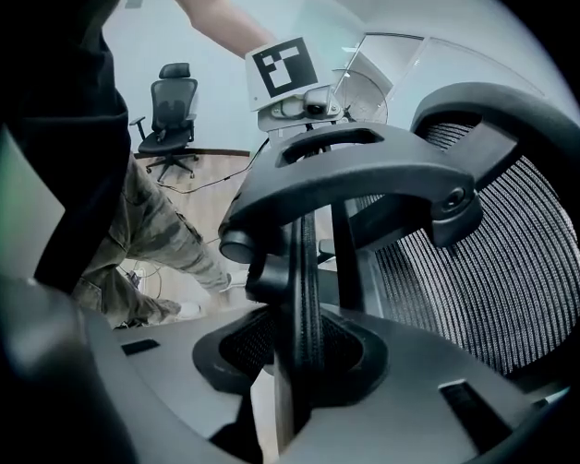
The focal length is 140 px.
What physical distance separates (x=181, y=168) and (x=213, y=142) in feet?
2.006

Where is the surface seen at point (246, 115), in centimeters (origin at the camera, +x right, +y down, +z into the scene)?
(-60.2, -159.2, 154.5)

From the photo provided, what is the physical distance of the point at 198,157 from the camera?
5.434 feet

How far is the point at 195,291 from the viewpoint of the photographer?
86.2 cm

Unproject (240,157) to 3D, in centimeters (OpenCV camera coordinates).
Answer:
(-78.2, -118.5, 199.6)

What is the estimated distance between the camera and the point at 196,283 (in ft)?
2.925

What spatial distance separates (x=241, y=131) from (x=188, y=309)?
2.199m

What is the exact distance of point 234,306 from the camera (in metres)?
0.896

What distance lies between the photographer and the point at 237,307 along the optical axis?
2.947ft

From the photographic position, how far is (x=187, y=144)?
44.86 inches

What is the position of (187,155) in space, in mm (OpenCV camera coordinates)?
(-1440, -1085, 1576)

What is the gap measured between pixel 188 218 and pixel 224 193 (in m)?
0.494

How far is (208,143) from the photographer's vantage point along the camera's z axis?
5.525ft

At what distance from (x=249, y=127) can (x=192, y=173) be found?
3.374ft

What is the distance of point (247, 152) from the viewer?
1.992 meters

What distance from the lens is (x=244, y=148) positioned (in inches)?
75.64
